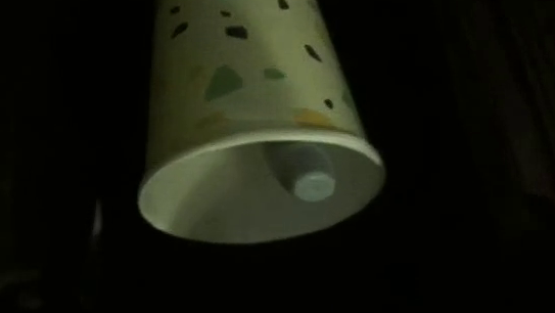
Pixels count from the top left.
the marker seen at (311, 184) distance to camera	25.3 centimetres
the spot at (519, 125) distance to camera	24.2 centimetres
the spot at (472, 103) distance to camera	25.3 centimetres
the spot at (490, 25) distance to camera	25.8 centimetres
the spot at (469, 117) distance to camera	25.4 centimetres
the spot at (551, 180) distance to camera	23.4 centimetres
3D dist the marker seen at (311, 184) to the spot at (481, 116)	5.8 centimetres
camera depth of the spot at (497, 207)	24.3 centimetres
